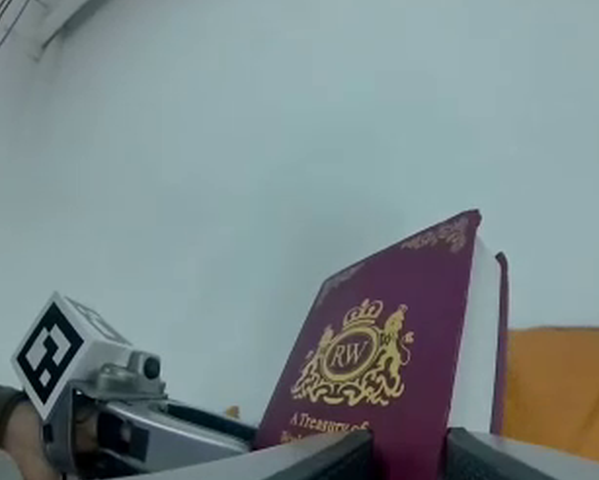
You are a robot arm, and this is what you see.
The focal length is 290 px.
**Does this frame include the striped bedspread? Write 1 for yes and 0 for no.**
0

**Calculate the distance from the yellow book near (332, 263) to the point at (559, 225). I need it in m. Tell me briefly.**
I can't spot any yellow book.

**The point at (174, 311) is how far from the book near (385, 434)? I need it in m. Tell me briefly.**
The distance is about 0.827 m.

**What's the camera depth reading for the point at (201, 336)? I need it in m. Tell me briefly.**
0.780 m from the camera.

